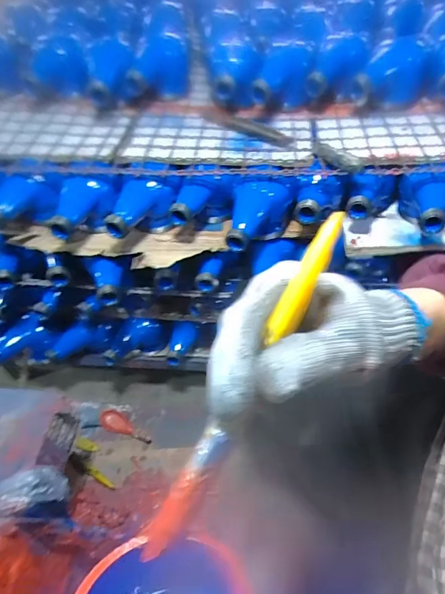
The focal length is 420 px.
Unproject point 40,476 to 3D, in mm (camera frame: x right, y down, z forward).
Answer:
(-213, 212, 496)

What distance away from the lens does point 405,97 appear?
2.085 feet

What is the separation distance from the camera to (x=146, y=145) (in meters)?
0.641

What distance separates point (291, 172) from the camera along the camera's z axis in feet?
1.849

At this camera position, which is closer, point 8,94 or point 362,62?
point 362,62

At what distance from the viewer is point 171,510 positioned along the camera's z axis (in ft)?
0.603

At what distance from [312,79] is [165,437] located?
0.647m

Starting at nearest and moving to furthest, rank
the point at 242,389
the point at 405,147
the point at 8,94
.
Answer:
the point at 242,389, the point at 405,147, the point at 8,94

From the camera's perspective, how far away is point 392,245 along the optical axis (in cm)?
58.1

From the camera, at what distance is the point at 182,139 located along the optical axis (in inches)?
25.36

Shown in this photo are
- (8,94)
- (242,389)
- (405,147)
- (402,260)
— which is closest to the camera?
(242,389)

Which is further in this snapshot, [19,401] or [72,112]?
[72,112]

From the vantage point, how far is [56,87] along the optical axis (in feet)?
2.373

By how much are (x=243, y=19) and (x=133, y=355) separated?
61.5 centimetres

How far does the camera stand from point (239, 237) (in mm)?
541

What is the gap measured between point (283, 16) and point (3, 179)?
523 millimetres

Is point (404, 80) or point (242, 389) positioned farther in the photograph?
point (404, 80)

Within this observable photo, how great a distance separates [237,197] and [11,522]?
47.5cm

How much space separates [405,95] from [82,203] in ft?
1.625

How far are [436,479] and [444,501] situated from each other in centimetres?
1.9

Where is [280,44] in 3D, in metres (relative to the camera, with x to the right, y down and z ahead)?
(0.087, -0.372, 0.654)

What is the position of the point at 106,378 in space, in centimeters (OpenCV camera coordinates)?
(-24.8, 17.8, 91.6)

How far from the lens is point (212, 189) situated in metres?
0.587
